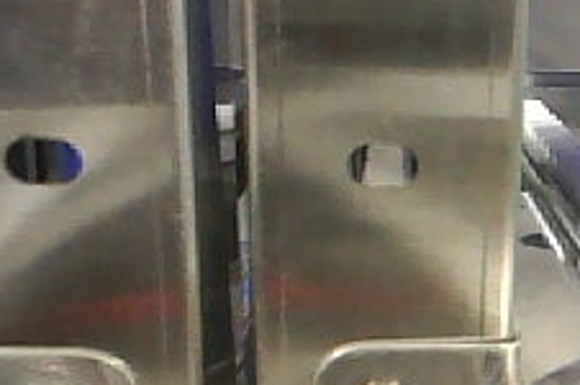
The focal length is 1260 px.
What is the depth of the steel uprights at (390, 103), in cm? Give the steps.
True size ≈ 4.9 cm
Endpoints: (247, 103), (519, 103)
Apparent size = 519 − 247 = 272 px
Distance from the camera = focal length × true size ÷ apparent size = 1260 × 4.9 ÷ 272 = 22.7 cm
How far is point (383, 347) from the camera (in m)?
0.242
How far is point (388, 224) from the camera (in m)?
0.236
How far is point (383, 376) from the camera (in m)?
0.243
